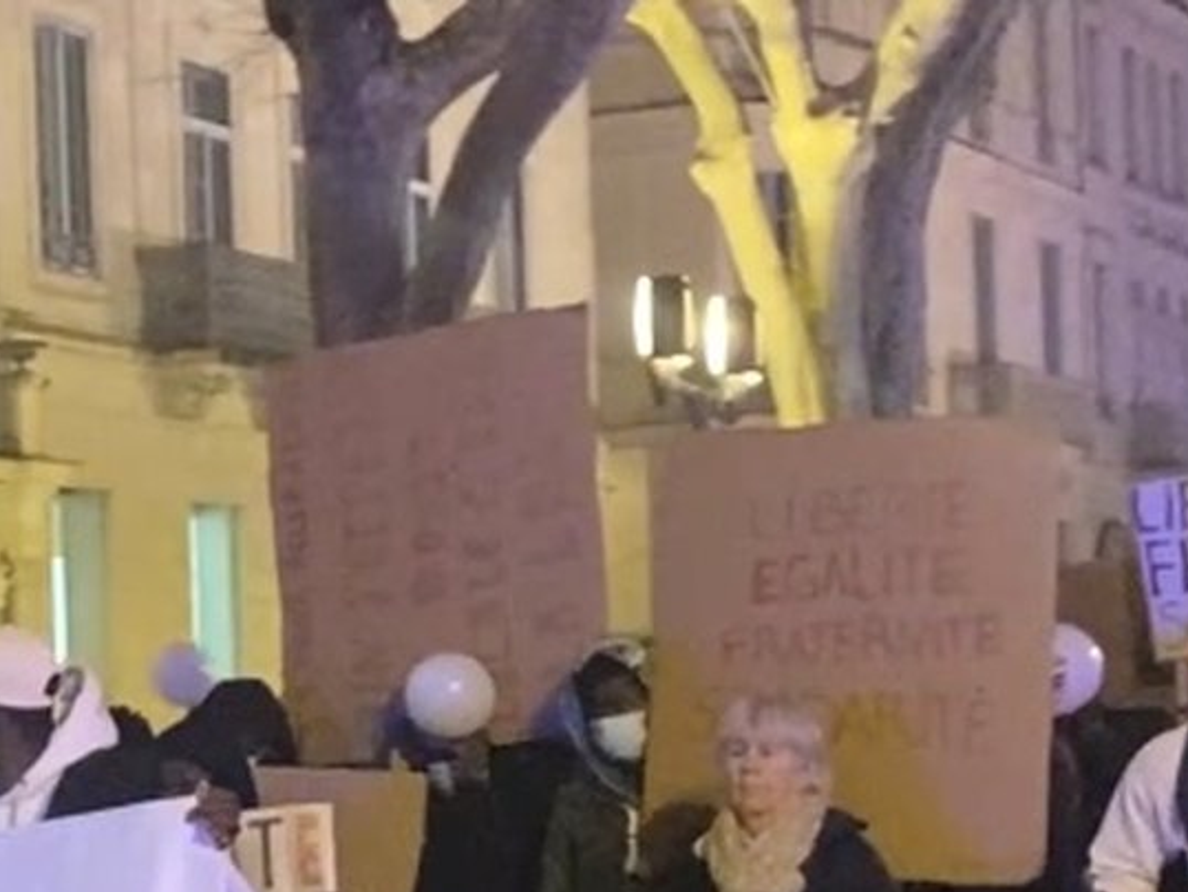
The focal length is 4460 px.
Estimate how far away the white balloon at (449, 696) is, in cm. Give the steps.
Endpoints: (401, 696), (497, 696)
True size: about 22.3 cm
Size in pixels = 497 - 401 = 96 px
Distance from the camera = focal length * true size / size in pixels = 4460 * 22.3 / 96 = 1036.0 cm
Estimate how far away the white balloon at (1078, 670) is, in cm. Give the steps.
Endpoints: (1068, 623), (1068, 716)
True size: about 23.3 cm
Size in pixels = 716 - 623 = 93 px
Distance from the camera = focal length * true size / size in pixels = 4460 * 23.3 / 93 = 1117.4 cm
